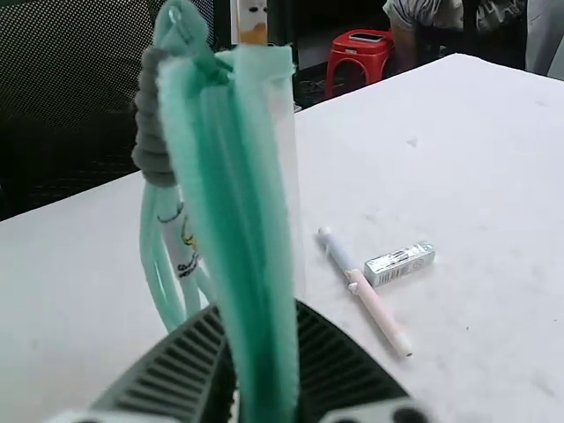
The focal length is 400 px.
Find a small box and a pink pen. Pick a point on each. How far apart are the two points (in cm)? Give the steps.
Small box: pixel (400, 263), depth ≈ 32.2 cm
Pink pen: pixel (367, 295), depth ≈ 30.7 cm
Offset across the image ≈ 3.8 cm
Depth offset = 32.2 − 30.7 = 1.5 cm
Total distance = √(offset across the image² + depth offset²) = √(3.8² + 1.5²) = 4.1 cm
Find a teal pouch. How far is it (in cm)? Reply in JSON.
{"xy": [238, 220], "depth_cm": 8.8}
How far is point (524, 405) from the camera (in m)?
0.24
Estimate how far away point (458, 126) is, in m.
0.51
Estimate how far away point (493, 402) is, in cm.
24.3
